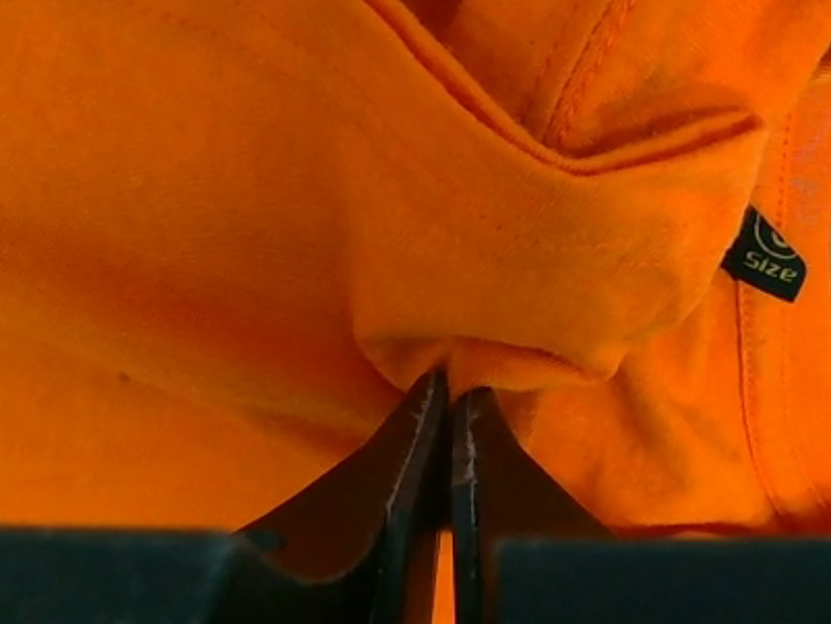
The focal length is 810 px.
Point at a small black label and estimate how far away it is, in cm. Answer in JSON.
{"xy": [759, 261], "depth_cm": 15.8}
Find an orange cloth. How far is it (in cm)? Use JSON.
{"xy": [244, 112], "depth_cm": 13.2}
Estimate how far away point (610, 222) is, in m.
0.12
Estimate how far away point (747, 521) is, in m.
0.18
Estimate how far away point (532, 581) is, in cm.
3.4
